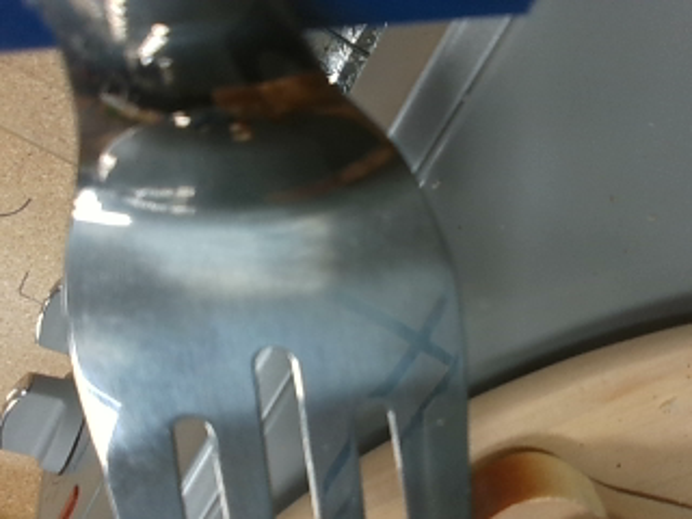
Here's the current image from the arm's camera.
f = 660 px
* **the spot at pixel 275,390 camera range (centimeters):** 14.8
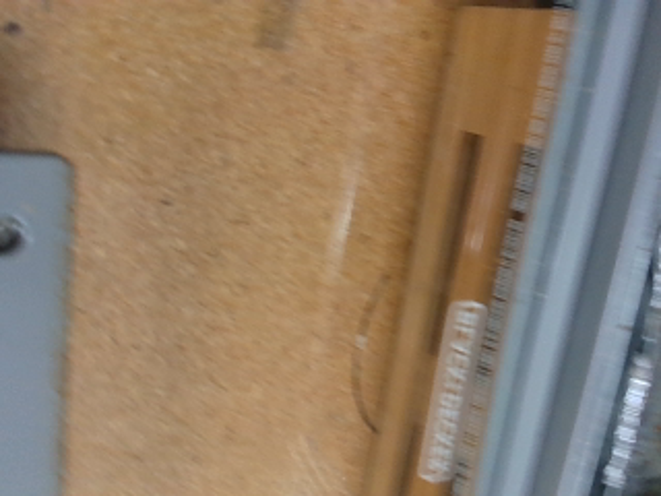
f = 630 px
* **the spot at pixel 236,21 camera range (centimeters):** 18.8
